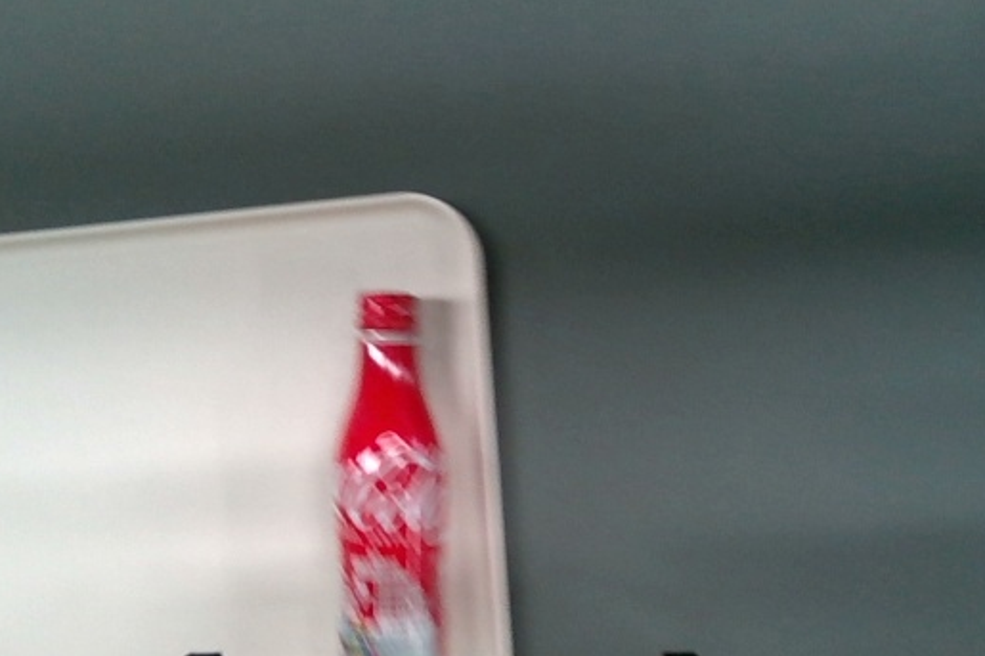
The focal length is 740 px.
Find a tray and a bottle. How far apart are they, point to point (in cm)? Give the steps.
Tray: at (104, 404), depth ≈ 39.9 cm
Bottle: at (389, 459), depth ≈ 34.3 cm
Difference across the image ≈ 16.5 cm
Depth difference = 39.9 − 34.3 = 5.6 cm
Distance = √(difference across the image² + depth difference²) = √(16.5² + 5.6²) = 17.4 cm
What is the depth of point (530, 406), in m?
0.381
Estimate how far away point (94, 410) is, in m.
0.400
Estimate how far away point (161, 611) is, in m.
0.405
